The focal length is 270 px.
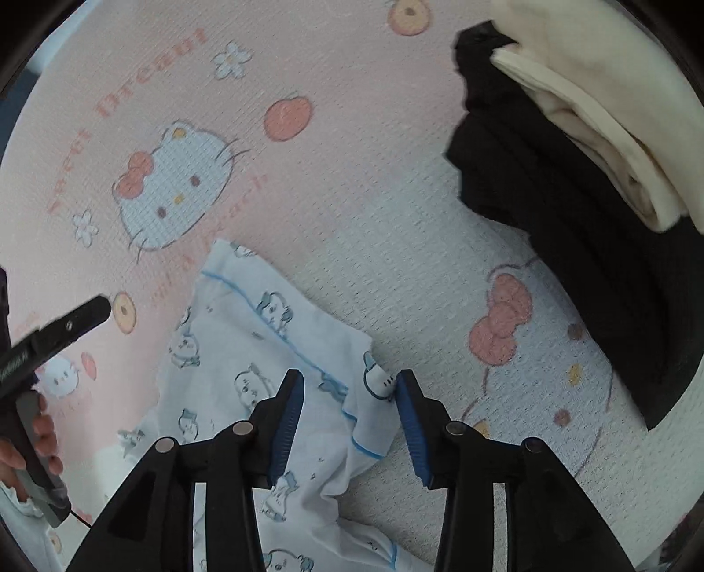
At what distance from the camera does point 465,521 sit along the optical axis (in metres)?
0.04

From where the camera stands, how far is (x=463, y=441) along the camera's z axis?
64 mm

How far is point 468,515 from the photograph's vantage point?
4.1 centimetres

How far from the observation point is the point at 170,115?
195mm

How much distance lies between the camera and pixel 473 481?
0.05 m
